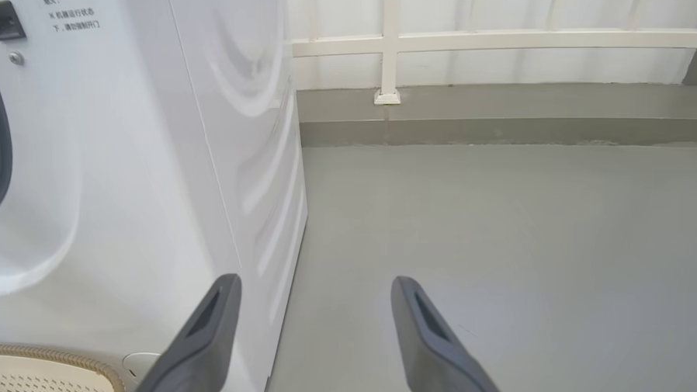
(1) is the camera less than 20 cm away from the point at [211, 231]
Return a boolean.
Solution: false
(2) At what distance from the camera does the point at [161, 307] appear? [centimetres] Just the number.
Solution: 33.2
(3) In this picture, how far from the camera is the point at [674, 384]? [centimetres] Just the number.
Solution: 47.7
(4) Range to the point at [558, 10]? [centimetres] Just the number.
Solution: 94.5
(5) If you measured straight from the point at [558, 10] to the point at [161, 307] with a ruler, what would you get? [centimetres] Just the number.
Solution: 102.7
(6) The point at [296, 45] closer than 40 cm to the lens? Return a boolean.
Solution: false
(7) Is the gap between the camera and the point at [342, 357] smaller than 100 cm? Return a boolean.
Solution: true
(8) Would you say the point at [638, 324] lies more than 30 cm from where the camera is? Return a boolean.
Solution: true
